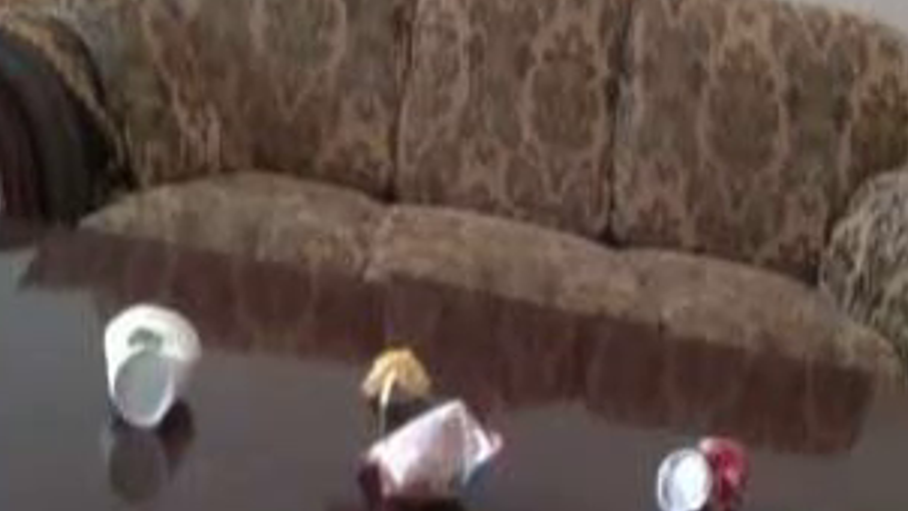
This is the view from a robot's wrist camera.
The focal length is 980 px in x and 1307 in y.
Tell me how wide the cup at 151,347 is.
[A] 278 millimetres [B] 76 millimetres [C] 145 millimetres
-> [B] 76 millimetres
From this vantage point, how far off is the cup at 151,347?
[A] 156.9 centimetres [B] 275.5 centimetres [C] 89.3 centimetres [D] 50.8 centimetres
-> [C] 89.3 centimetres
